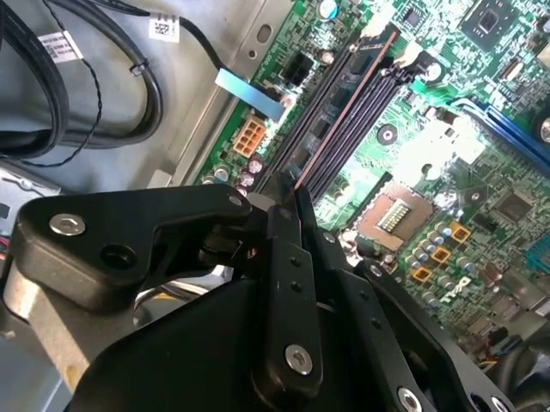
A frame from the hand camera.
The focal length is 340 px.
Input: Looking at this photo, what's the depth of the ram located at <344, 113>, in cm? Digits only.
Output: 17.9
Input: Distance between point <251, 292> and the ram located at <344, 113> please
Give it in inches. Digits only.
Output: 4.9
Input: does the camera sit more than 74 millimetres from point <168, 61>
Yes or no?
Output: Yes
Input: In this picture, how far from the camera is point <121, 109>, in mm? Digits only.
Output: 188
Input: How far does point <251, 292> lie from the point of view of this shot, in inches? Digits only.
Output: 3.3
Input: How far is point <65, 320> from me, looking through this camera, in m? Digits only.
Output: 0.062
